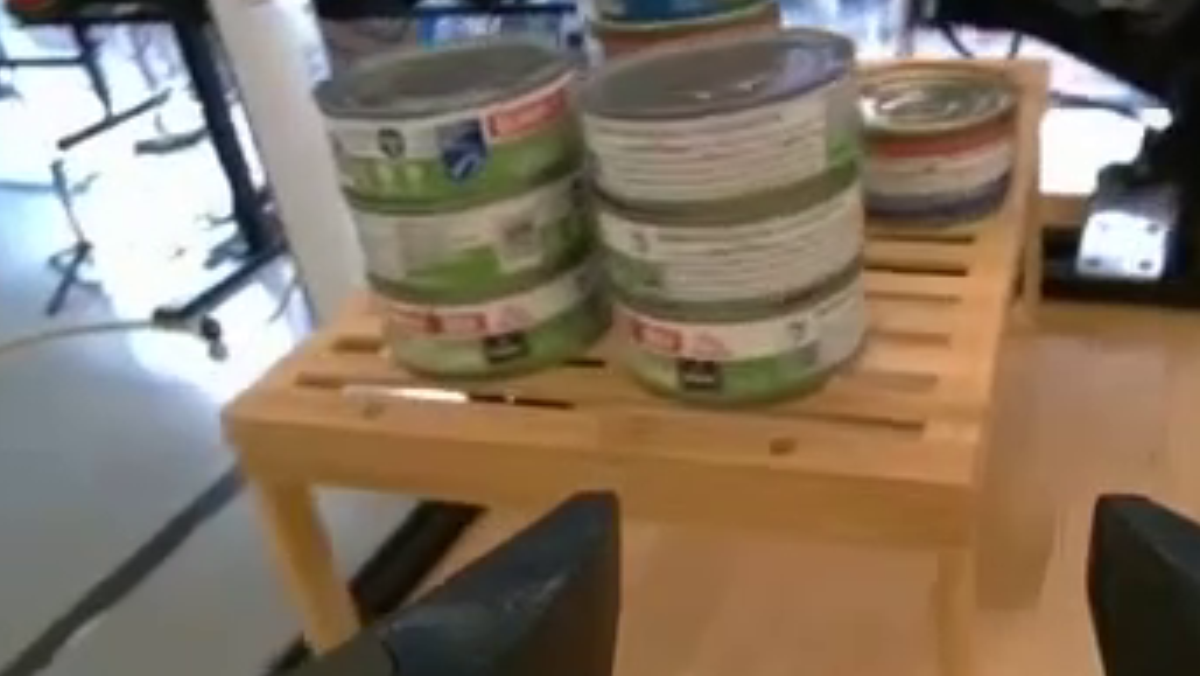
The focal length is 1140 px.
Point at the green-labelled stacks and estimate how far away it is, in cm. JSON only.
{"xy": [446, 208], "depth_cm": 35.5}
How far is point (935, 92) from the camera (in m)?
0.465
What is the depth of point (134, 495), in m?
2.230
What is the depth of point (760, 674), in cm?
48.4
